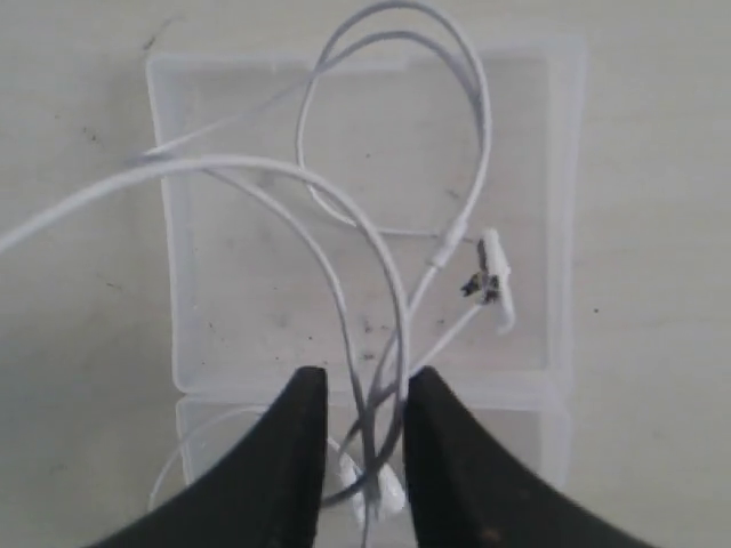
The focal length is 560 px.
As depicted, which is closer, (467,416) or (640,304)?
(467,416)

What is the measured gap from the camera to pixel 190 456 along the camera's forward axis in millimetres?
193

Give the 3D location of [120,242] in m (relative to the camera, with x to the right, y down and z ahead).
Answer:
(-0.080, -0.003, 0.186)

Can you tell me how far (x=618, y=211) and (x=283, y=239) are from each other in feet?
0.334

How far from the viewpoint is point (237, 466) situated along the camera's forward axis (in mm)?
79

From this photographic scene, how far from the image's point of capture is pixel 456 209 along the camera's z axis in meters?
0.172

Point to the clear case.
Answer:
[194,264]

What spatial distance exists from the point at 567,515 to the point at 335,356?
11.9 cm

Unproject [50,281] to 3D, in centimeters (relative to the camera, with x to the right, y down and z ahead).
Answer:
(-10.5, 1.0, 19.0)

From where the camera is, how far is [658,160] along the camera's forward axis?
0.164m

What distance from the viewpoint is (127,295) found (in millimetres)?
188

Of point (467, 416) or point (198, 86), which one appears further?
point (198, 86)

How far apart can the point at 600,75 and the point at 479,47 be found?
0.116ft

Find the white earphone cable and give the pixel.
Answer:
[483, 148]

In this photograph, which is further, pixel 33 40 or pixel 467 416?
pixel 33 40

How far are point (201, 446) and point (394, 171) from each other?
0.113 metres

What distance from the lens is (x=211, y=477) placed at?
2.99 inches

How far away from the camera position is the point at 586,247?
17.0 cm

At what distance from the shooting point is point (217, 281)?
0.602 feet
